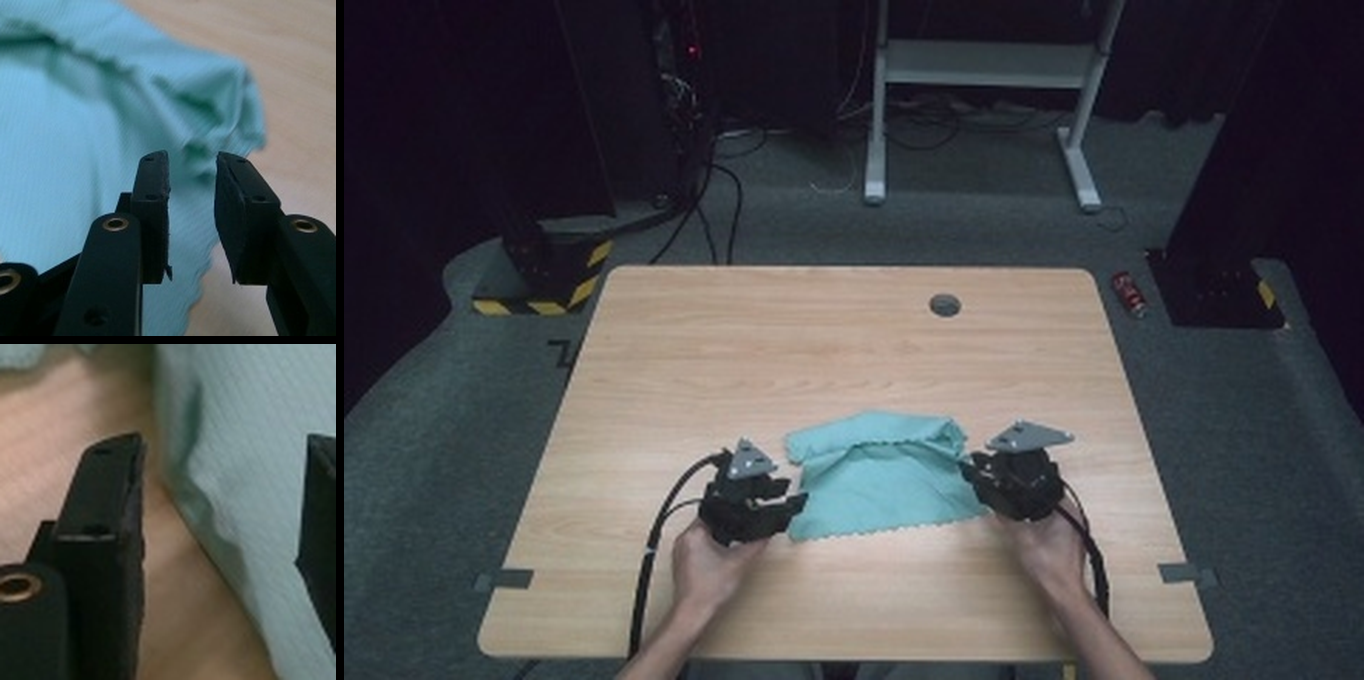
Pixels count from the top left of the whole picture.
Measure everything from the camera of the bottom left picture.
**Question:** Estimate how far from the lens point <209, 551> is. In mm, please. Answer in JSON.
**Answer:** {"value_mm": 131}

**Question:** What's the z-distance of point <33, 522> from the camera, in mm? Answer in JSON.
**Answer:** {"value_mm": 129}

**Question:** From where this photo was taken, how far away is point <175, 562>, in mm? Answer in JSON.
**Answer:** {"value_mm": 129}

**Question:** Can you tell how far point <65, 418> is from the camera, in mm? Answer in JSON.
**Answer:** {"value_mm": 139}

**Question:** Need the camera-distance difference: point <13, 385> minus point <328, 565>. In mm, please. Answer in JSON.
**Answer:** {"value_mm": 51}

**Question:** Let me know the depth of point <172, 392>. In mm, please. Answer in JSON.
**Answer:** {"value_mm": 133}

